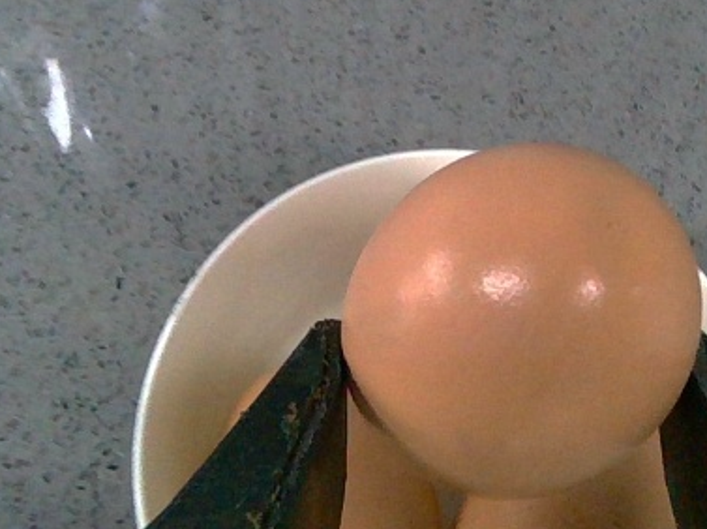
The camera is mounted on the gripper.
(1) Quick one: in the image, is the white bowl seen at [274, 278] right of the egg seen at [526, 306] or left of it?
Solution: Left
(2) If the robot picked up the egg and carried it to the white bowl seen at [274, 278], would that object end up farther from the camera or closer to it than where it started?
Solution: Farther
(3) Is the egg too wide for the jaws at an opening of 7 cm? Return a boolean.
Solution: False
